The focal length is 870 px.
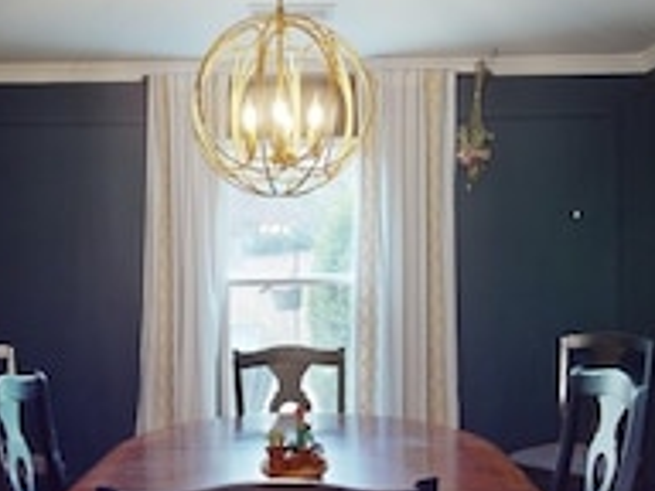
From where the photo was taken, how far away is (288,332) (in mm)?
4558

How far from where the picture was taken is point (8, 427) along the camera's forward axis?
2368mm

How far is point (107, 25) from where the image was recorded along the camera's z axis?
381cm

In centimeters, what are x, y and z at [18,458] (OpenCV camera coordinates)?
(-89, 62, 243)

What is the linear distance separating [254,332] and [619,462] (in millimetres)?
2514

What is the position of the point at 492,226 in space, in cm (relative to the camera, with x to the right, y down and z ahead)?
(83, -9, 452)

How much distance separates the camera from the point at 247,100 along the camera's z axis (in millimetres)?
2551

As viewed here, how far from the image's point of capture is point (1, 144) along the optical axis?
4.47 m

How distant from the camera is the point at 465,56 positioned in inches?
177

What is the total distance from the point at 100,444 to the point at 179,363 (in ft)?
2.00

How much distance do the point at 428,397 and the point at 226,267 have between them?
121cm

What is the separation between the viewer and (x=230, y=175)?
2.68 meters

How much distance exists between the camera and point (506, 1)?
11.9 feet

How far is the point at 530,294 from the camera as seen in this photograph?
4.51m

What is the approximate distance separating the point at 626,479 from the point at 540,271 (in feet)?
7.53

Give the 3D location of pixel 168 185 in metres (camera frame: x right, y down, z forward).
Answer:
(-0.82, -0.29, 4.41)
